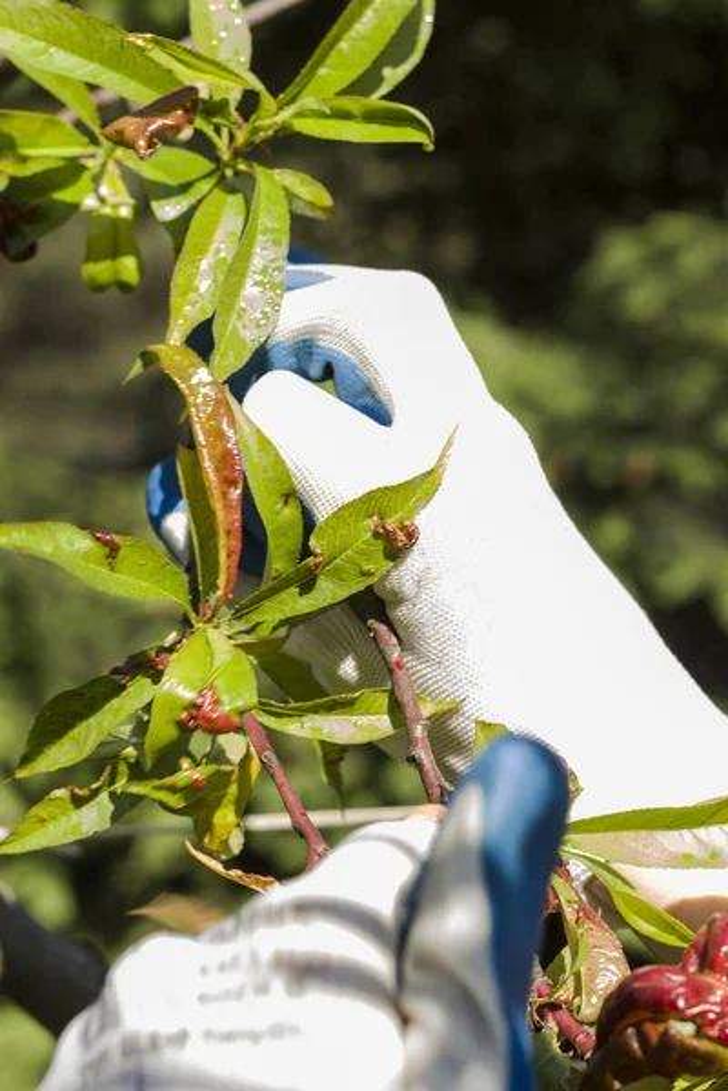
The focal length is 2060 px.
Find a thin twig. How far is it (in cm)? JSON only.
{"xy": [403, 693], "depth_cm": 66.3}
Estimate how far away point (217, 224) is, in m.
0.717
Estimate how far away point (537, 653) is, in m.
0.761
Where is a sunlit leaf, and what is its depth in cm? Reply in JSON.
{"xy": [210, 455], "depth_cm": 65.0}
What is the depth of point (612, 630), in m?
0.800
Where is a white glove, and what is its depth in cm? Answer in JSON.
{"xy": [352, 964], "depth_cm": 50.4}
